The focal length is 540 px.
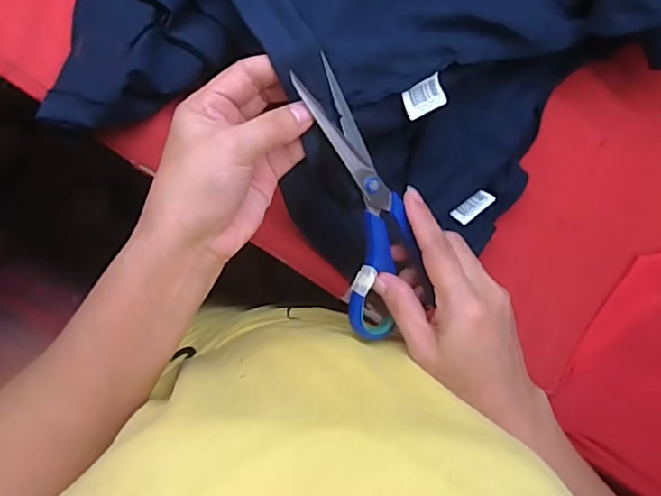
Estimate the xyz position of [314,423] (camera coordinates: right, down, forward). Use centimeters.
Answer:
(-0.8, 8.7, 26.5)

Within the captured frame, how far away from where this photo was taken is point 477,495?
0.239 m

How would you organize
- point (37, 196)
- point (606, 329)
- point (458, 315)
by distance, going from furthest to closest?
point (37, 196), point (606, 329), point (458, 315)

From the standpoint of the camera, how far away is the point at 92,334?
0.949 ft

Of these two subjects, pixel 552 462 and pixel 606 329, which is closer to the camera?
pixel 552 462

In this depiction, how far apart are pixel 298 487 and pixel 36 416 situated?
156mm

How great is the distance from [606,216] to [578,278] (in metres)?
0.057

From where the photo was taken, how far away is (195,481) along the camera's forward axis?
0.226 m

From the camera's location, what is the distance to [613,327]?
46.5 cm

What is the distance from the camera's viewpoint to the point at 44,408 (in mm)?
291

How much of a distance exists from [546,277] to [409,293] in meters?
0.190

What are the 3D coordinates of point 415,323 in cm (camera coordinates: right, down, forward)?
(5.2, 4.6, 32.7)

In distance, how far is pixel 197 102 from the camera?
296mm

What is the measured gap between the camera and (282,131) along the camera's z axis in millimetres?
293

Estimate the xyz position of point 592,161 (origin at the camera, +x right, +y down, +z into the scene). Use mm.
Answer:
(221, -73, 452)

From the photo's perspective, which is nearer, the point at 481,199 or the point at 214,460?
the point at 214,460

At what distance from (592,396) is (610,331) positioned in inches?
2.34

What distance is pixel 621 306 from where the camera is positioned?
46.3cm

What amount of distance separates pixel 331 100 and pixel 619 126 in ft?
0.934

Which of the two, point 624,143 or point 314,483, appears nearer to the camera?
point 314,483

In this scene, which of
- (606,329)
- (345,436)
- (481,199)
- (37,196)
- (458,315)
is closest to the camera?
(345,436)

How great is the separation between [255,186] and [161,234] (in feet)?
0.222

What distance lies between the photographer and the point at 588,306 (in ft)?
1.525
